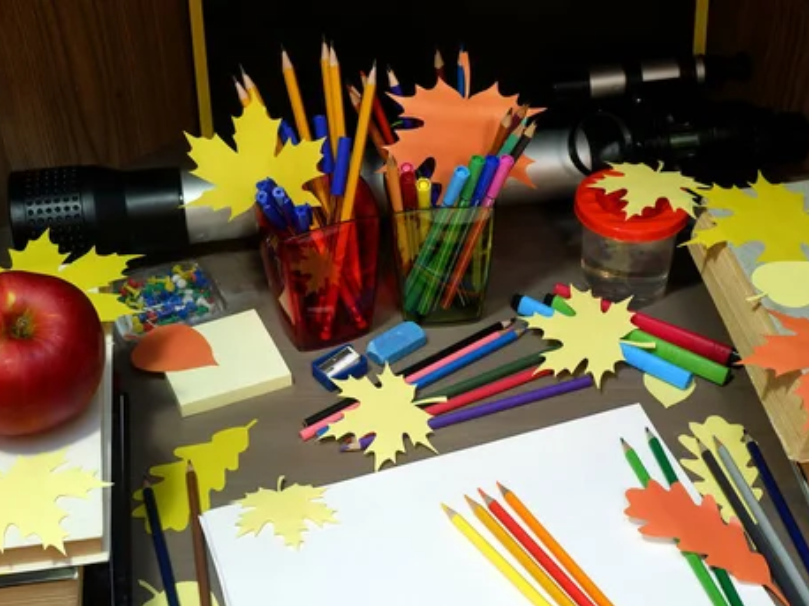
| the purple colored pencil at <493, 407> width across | 0.8 centimeters |
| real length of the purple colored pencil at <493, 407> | 16.8 centimeters |
